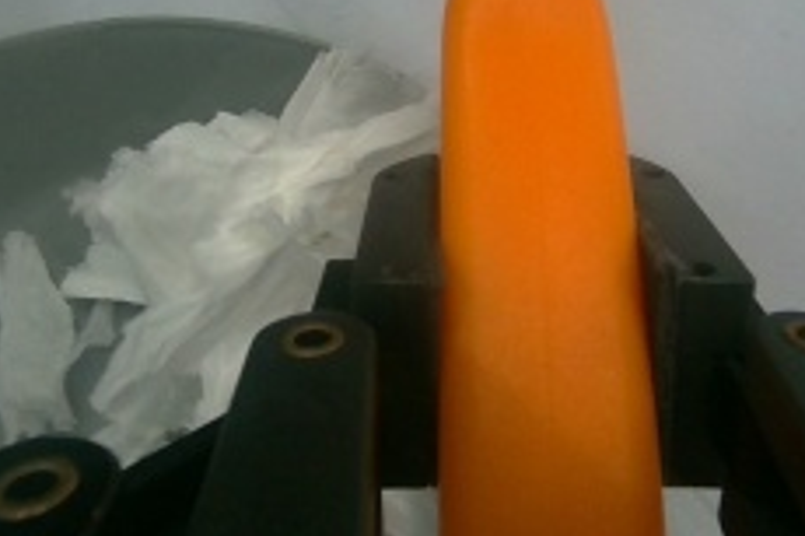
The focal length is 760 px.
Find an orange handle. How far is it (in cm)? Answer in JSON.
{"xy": [551, 481], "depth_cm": 7.3}
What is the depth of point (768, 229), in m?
0.162
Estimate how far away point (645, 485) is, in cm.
7.5
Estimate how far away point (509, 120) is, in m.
0.093
